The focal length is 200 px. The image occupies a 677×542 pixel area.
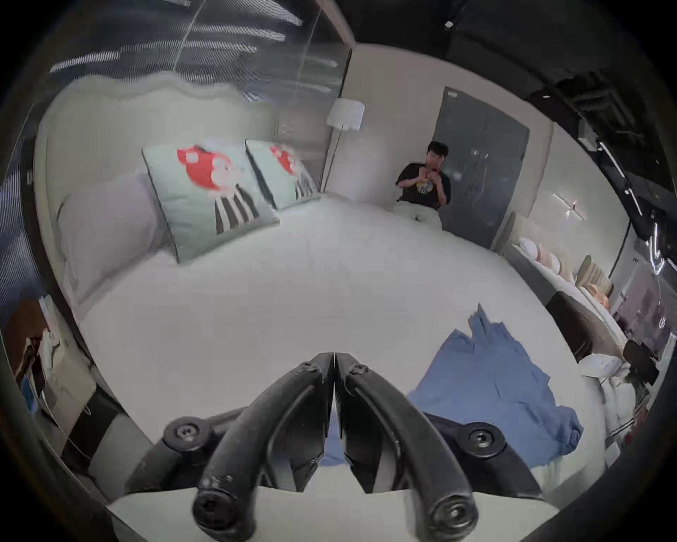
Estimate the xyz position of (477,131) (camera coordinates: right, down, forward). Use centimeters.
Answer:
(191.9, -193.7, 189.7)

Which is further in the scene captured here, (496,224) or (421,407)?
(496,224)

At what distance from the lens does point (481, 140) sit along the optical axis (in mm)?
1939

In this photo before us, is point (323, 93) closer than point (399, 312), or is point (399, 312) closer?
point (399, 312)

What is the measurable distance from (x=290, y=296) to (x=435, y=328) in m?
0.345

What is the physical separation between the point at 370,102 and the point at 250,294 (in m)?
2.996

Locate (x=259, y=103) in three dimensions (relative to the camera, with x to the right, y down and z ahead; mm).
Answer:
(-531, -1117, 967)

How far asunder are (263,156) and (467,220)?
286.1 cm

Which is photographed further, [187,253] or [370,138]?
[370,138]

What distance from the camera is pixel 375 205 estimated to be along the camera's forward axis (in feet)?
9.067

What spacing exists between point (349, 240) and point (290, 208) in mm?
384

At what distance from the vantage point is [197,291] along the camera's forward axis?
361 millimetres

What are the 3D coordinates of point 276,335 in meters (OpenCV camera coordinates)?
(-0.110, 0.114, 0.332)

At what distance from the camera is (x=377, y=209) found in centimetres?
130.4

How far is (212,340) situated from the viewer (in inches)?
11.22

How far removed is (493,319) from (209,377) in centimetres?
73.8

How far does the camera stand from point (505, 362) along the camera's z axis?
1.155 ft

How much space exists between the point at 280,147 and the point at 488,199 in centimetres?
288.2

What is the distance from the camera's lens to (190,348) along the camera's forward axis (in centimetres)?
25.6

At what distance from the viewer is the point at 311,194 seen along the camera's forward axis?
1067mm

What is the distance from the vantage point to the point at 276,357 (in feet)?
0.970

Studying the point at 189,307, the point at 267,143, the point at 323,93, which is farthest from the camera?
the point at 323,93

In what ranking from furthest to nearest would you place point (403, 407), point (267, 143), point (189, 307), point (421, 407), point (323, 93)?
point (323, 93) > point (267, 143) > point (189, 307) > point (421, 407) > point (403, 407)
